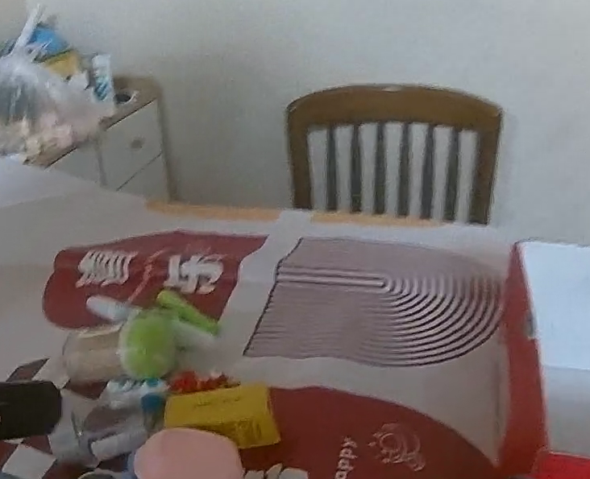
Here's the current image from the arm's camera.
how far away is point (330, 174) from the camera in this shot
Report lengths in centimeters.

approximately 134.0cm

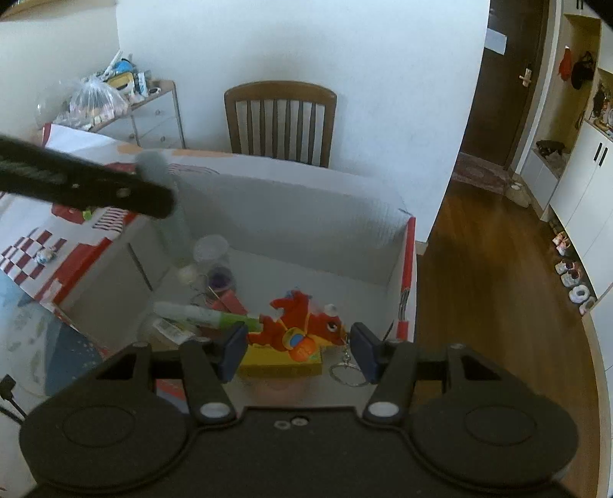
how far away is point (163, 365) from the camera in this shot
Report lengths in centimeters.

approximately 8.1cm

